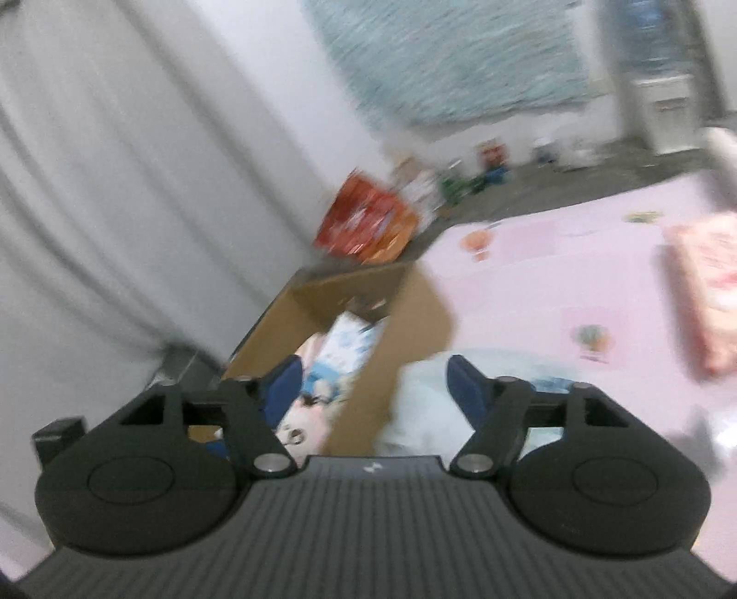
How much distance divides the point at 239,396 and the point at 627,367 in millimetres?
398

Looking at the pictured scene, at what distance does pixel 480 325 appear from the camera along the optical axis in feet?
1.611

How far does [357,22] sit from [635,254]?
1.621 metres

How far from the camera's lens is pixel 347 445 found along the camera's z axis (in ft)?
1.055

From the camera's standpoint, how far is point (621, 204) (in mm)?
487

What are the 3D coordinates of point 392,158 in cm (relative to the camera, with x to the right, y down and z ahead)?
(8.3, -75.5, 177.9)

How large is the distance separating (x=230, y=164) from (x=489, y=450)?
5.386 ft

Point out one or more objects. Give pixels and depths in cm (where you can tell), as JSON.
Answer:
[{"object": "red box", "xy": [363, 225]}, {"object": "pink table", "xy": [552, 276], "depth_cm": 47.9}]

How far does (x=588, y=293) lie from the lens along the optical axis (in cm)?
41.6

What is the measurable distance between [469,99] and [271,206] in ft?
3.592

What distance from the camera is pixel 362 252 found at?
1.702 m

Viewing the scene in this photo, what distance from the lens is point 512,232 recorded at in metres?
0.610

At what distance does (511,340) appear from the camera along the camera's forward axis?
44.0 centimetres

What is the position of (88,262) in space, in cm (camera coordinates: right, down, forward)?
(-108.1, -12.6, 95.0)

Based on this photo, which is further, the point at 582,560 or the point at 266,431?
the point at 266,431

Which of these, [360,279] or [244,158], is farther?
[244,158]

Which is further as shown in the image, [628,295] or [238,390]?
[628,295]

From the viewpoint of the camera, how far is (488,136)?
5.098 ft
